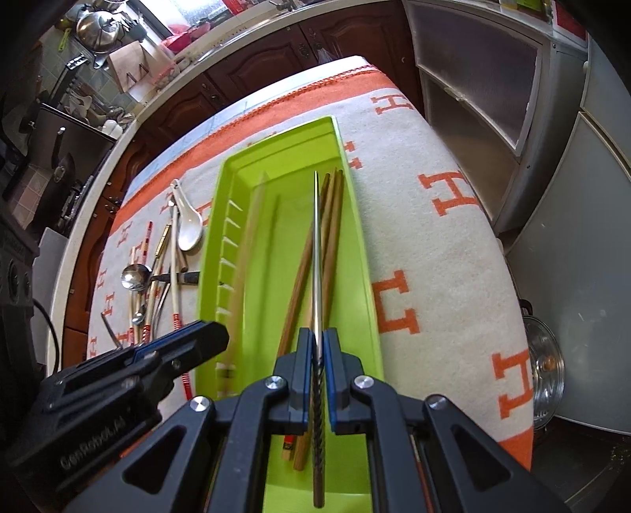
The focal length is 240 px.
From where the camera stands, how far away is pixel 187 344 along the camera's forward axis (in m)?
0.11

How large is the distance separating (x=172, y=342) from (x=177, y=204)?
252mm

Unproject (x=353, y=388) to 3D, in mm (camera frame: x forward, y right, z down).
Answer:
(77, 13, 40)

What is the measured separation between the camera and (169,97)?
600 mm

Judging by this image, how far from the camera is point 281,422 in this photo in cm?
6.6

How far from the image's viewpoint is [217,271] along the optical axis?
0.17 m

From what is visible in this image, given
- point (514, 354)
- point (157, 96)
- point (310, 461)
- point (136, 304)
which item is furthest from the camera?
point (157, 96)

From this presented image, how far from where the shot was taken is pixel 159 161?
45.4cm

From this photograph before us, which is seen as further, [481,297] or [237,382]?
[237,382]

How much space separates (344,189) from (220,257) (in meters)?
0.12

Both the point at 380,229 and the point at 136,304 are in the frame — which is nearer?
the point at 380,229

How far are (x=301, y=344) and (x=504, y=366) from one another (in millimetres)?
126

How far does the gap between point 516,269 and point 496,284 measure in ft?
2.12

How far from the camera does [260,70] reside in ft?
2.03

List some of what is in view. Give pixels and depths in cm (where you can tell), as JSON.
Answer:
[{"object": "steel chopstick", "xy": [317, 252]}, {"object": "blurred wooden chopstick", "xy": [244, 260], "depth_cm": 20.7}, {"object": "cloth", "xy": [426, 236], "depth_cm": 15.8}, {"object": "tray", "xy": [366, 276], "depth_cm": 11.6}, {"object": "soup spoon", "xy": [189, 229], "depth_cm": 25.9}, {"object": "bamboo chopsticks", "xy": [331, 236], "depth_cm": 18.0}]

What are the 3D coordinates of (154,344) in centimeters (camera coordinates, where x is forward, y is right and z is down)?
(10.9, -9.2, 4.1)

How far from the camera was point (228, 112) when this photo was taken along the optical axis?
1.275 feet

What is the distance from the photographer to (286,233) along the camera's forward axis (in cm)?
20.4
